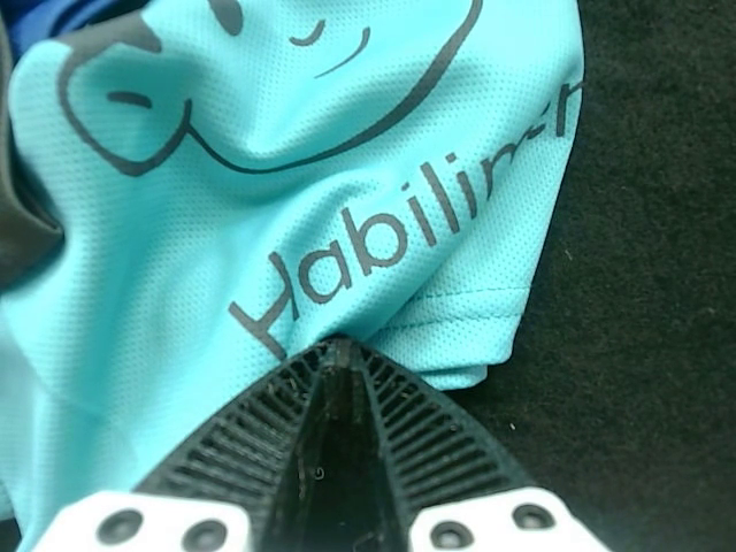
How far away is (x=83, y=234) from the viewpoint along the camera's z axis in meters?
0.118

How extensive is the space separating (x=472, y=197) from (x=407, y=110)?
26 mm

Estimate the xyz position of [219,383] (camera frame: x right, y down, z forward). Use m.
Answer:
(-0.034, 0.027, 0.125)

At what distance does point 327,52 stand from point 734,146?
0.109m

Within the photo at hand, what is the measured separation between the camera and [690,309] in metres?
0.134

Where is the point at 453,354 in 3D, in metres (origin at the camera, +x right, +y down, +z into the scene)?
(0.023, 0.022, 0.133)

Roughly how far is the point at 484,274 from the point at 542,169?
0.116 feet

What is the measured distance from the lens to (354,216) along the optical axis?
0.125m

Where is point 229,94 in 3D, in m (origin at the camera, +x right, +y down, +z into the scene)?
(-0.031, -0.041, 0.123)

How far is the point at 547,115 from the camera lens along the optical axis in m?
0.138

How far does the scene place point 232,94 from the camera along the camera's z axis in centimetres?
12.4

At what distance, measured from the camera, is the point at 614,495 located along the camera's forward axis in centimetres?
13.2

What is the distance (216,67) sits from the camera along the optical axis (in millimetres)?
124

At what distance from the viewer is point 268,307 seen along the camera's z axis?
0.125m

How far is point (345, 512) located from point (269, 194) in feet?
0.270

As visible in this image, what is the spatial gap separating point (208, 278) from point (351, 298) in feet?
0.119

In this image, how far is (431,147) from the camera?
0.127 metres

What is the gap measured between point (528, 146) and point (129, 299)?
0.109m
